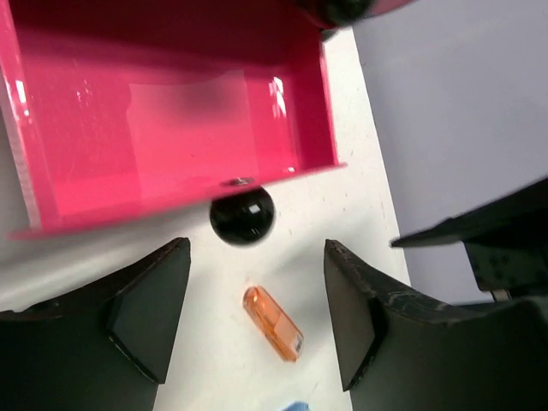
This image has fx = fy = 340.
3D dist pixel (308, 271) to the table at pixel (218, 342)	14cm
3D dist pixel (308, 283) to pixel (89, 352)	30cm
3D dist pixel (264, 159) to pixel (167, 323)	12cm
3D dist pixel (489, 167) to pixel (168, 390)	56cm
